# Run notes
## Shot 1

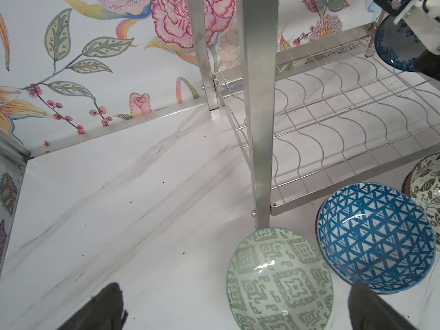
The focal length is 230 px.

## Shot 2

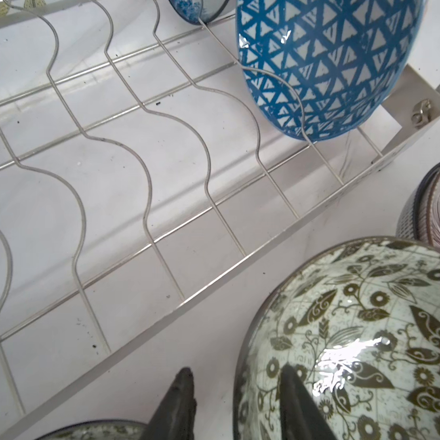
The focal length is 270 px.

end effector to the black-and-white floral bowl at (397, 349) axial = 36 mm
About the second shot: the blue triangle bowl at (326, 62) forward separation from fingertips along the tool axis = 114 mm
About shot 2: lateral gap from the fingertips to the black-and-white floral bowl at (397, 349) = right by 84 mm
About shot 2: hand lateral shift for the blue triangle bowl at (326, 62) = right by 52 mm
